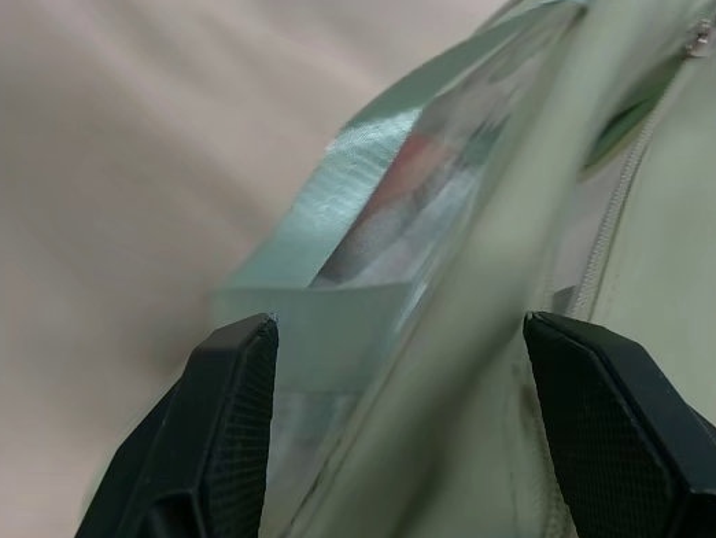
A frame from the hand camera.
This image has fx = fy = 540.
Prompt: Tell me the distance from the viewpoint to pixel (430, 416). (in m) Leave out the unit.
Response: 0.083

Prompt: Is pixel (652, 409) or pixel (713, 24) the nearer one?
Response: pixel (652, 409)

Prompt: Distance between pixel (176, 494) and pixel (430, 416) please
(in m) Leave out the unit.
Response: 0.040

Prompt: what is distance between pixel (213, 475) and pixel (527, 220)
(in m) Leave out the unit.
Response: 0.065

Prompt: What's the length of the vector from pixel (713, 24) to pixel (652, 409), in m? Leave out the unit.
Response: 0.136

Prompt: Of pixel (641, 482) and pixel (527, 220), which lies nearer to the camera?
Response: pixel (641, 482)

Prompt: how far away is pixel (213, 475) from the camera in this shot
(in m) Leave out the unit.
Response: 0.062

Prompt: So how far away from us is pixel (176, 494) in this picture, in m? Leave out the unit.
Response: 0.058

